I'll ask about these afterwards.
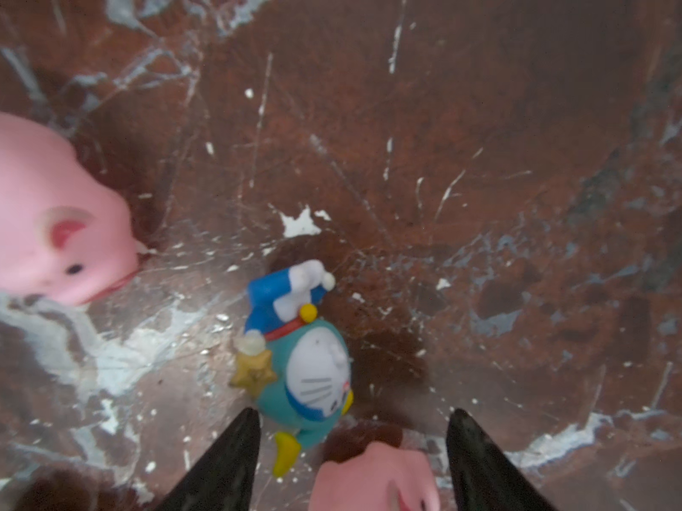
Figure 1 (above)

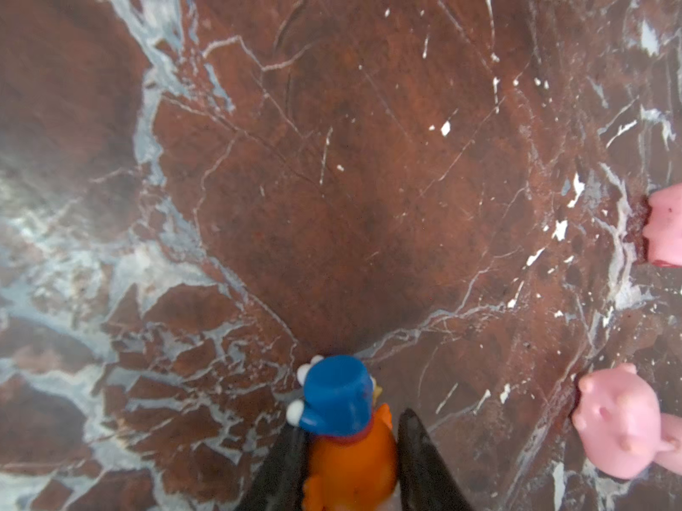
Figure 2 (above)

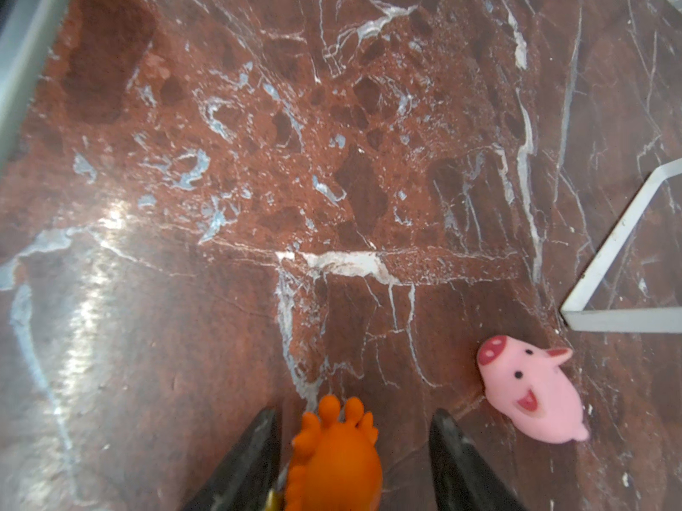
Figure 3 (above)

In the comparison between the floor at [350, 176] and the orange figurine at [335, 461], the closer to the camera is the orange figurine.
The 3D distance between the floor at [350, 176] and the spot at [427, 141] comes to 0.053 metres.
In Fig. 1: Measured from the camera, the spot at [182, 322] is 0.096 metres away.
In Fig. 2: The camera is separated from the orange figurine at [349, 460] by 0.074 metres.
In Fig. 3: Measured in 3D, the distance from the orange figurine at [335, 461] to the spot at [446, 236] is 0.106 metres.
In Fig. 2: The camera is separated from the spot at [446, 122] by 0.115 metres.
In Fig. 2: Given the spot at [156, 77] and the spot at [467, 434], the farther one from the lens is the spot at [467, 434].
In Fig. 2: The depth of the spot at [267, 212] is 0.093 metres.
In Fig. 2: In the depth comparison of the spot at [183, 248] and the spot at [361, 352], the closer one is the spot at [183, 248].
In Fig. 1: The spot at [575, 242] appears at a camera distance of 0.098 metres.
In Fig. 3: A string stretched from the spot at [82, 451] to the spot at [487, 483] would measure 0.106 metres.
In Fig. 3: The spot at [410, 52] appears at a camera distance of 0.164 metres.
